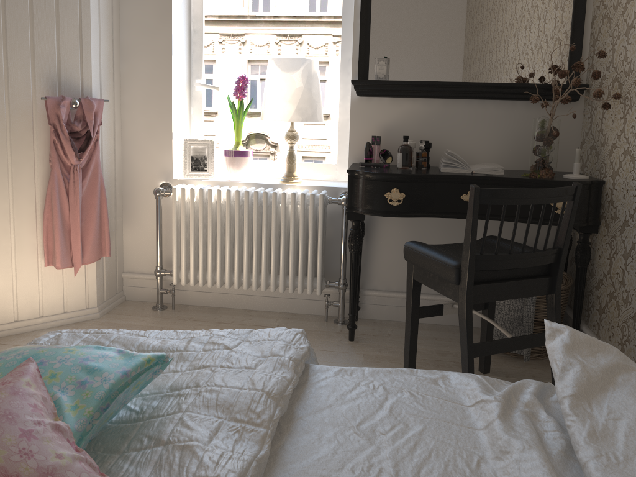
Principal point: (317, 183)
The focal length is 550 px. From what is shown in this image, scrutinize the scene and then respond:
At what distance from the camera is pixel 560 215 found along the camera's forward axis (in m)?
1.89

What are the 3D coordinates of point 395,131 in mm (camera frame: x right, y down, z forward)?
(395, -260, 2776)

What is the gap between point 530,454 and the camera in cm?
90

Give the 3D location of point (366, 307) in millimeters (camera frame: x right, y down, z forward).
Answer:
(257, 657, 2892)

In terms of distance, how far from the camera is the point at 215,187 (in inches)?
112

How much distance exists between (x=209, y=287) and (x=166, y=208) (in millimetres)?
504

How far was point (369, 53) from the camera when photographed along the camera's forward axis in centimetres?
274

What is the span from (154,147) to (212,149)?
1.01 ft

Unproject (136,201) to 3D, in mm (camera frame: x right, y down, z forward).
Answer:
(-995, 100, 3012)

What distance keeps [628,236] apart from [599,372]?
123cm

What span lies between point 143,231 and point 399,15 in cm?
178

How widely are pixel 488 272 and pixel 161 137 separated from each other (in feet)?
6.13

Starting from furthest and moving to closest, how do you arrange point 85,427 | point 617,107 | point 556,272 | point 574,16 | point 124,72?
point 124,72 → point 574,16 → point 617,107 → point 556,272 → point 85,427

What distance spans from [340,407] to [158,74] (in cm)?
226

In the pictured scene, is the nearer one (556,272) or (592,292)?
(556,272)

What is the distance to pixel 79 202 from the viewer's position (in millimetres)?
2621

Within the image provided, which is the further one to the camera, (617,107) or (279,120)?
(279,120)

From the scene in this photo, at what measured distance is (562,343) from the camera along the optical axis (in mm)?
1143

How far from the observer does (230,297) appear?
2.99 metres

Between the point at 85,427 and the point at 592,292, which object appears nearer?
the point at 85,427

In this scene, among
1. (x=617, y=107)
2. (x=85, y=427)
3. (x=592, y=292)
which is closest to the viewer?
(x=85, y=427)

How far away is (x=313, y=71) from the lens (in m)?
2.81

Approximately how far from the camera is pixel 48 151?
2.58 metres
